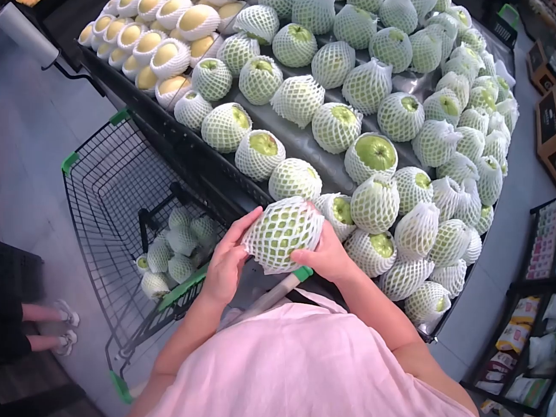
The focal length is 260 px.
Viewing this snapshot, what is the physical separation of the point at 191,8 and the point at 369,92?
0.465m

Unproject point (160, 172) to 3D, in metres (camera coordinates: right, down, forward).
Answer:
(-0.511, -0.159, 1.056)

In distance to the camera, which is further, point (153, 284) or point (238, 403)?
point (153, 284)

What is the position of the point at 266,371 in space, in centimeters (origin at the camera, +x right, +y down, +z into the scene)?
(-0.8, 17.6, 24.4)

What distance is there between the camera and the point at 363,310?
14.55 inches

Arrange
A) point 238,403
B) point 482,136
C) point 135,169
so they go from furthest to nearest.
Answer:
point 135,169, point 482,136, point 238,403

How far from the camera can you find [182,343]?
0.347m

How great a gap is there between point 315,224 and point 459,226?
12.79 inches

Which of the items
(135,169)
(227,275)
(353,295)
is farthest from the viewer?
(135,169)

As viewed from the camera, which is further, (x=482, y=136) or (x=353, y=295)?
(x=482, y=136)

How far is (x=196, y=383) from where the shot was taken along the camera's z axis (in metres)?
0.233

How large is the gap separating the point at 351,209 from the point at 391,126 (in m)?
0.178

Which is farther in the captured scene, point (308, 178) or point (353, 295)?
point (308, 178)

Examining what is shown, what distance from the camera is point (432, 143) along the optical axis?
428 millimetres

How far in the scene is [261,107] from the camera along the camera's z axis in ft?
1.877

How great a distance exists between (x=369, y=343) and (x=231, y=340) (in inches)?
6.74

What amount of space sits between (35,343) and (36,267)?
592 mm

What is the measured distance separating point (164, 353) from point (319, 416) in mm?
288

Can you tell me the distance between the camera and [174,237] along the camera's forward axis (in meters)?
0.888

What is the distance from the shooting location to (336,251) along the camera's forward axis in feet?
1.183

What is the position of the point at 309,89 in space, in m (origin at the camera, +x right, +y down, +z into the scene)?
(0.067, -0.231, 0.477)

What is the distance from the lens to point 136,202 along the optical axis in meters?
1.018

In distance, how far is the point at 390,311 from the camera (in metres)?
0.376
